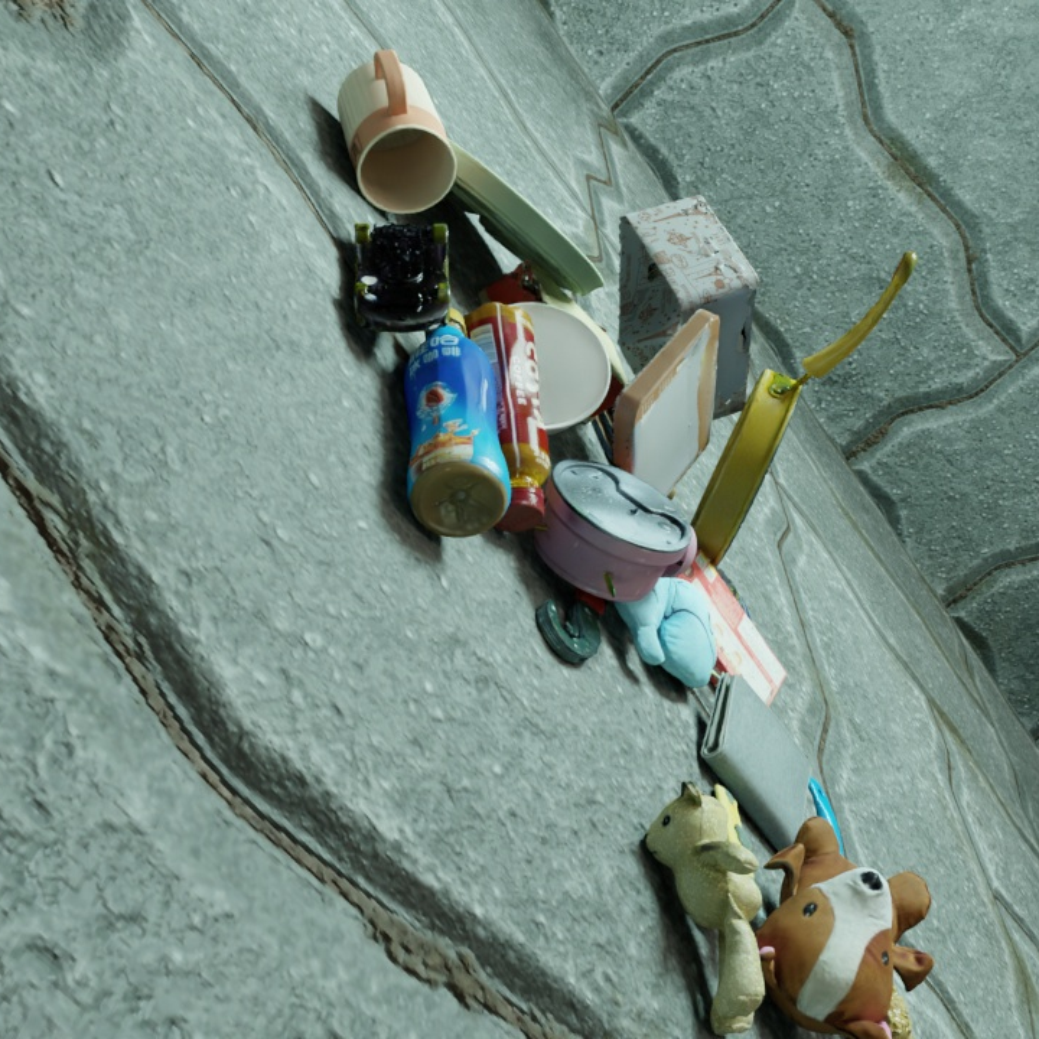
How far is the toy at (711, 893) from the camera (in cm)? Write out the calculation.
Endpoints: (680, 785), (759, 1007)
Real size ~ 15.1 cm
Size in the image = sqrt((759 - 680)**2 + (1007 - 785)**2) = 236 px
Focal length ~ 1320 px
Depth = focal length * real size / size in the image = 1320 * 15.1 / 236 = 84.5 cm
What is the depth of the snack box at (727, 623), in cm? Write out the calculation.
Endpoints: (688, 572), (772, 701)
Real size ~ 14.3 cm
Size in the image = sqrt((772 - 688)**2 + (701 - 572)**2) = 154 px
Depth = focal length * real size / size in the image = 1320 * 14.3 / 154 = 122.6 cm
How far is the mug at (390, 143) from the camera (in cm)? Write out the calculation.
Endpoints: (362, 64), (422, 212)
Real size ~ 13.2 cm
Size in the image = sqrt((422 - 362)**2 + (212 - 64)**2) = 160 px
Depth = focal length * real size / size in the image = 1320 * 13.2 / 160 = 108.9 cm
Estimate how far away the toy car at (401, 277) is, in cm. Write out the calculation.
Endpoints: (401, 224), (401, 333)
Real size ~ 7.9 cm
Size in the image = 333 - 224 = 109 px
Depth = focal length * real size / size in the image = 1320 * 7.9 / 109 = 95.7 cm
